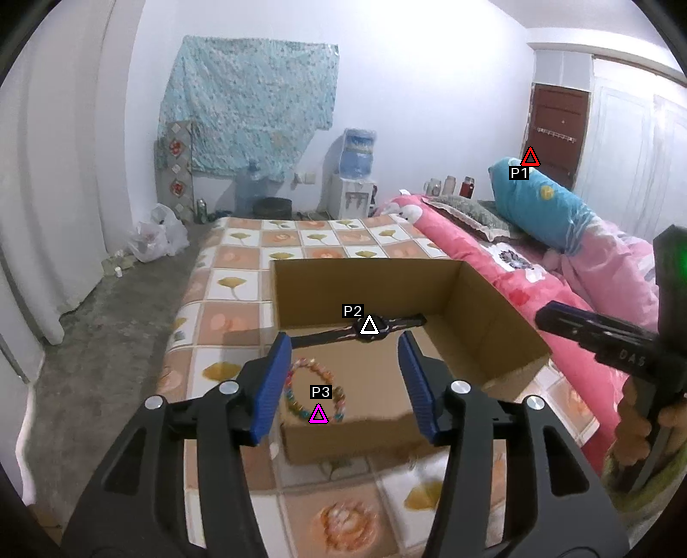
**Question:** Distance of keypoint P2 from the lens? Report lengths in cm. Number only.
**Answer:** 38.4

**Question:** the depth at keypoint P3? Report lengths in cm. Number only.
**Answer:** 26.4

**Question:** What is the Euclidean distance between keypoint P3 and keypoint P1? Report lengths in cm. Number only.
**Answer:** 331.4

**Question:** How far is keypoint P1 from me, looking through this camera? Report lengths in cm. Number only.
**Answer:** 226.9

